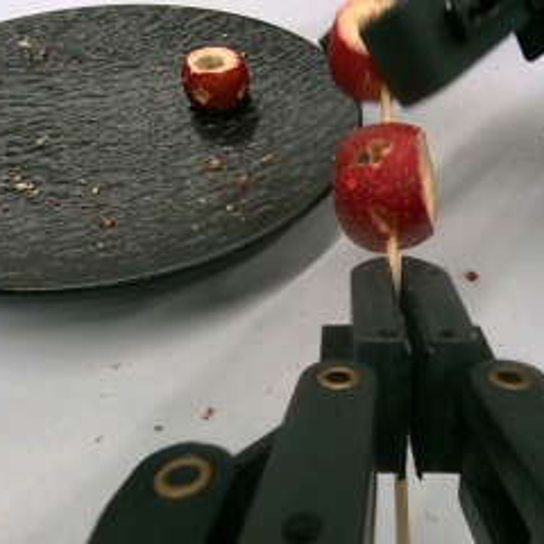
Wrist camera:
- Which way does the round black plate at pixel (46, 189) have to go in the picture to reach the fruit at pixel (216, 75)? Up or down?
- up
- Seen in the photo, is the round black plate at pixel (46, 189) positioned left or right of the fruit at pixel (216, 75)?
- left
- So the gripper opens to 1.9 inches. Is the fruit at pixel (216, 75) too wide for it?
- nope
